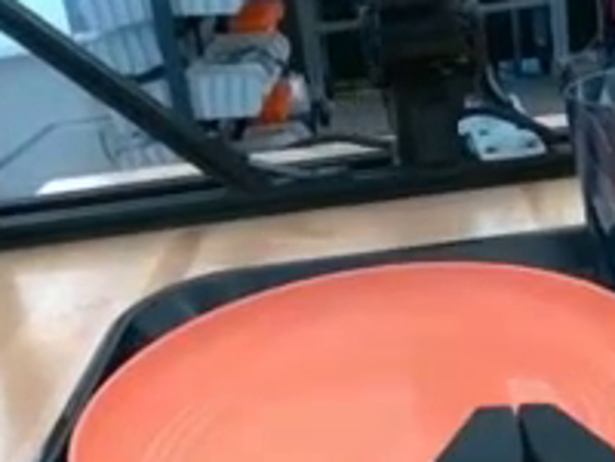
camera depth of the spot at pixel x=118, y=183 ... 856 mm
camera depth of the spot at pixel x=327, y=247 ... 669 mm
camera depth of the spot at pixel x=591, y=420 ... 396 mm
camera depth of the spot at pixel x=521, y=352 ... 452 mm
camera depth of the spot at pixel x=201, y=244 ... 712 mm
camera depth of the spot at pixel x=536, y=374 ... 439 mm
